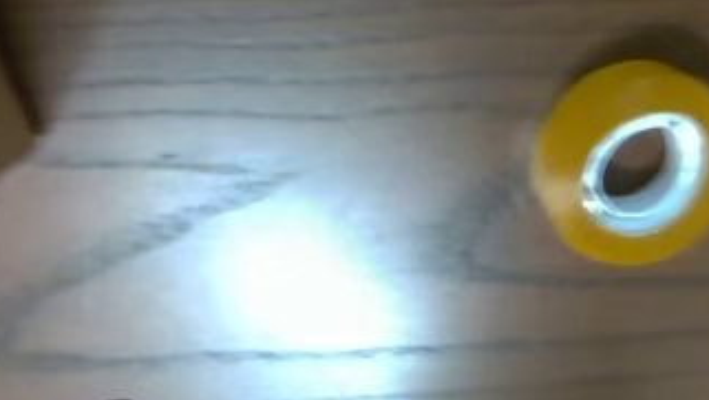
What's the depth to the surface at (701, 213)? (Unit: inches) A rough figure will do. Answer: 7
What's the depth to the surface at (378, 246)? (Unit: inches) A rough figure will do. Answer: 8
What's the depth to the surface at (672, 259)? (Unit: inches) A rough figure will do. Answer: 9
